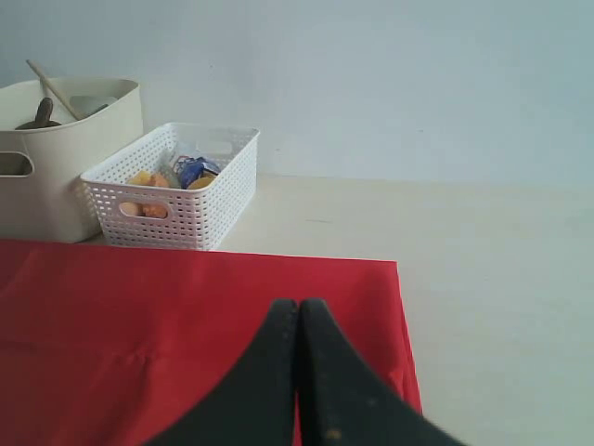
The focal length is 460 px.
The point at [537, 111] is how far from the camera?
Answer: About 0.617 meters
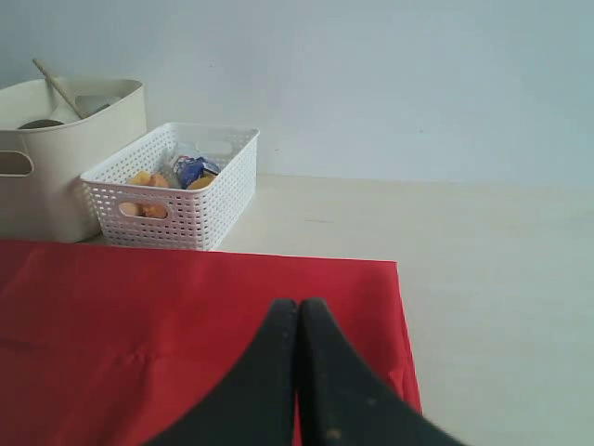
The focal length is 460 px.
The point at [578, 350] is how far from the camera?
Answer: About 0.390 meters
